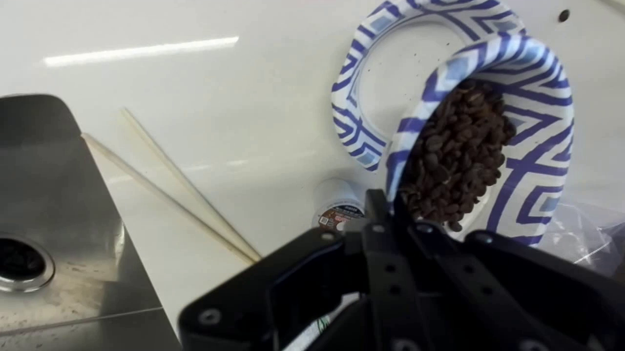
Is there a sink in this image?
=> yes
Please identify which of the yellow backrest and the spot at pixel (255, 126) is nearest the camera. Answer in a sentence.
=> This image doesn't seem to have a yellow backrest in it.
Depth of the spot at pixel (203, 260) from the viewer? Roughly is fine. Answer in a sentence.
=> The spot at pixel (203, 260) is at a depth of 355 millimeters.
